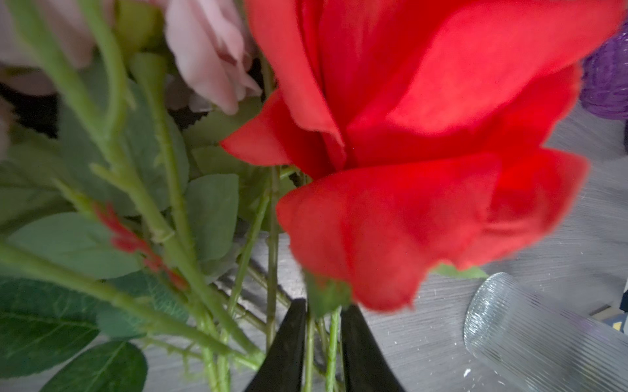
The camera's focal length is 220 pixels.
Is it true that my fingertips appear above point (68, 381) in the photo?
Yes.
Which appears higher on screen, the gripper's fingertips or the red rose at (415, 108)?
The red rose at (415, 108) is higher in the picture.
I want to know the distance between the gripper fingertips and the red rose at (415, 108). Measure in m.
0.085 m from the fingertips.
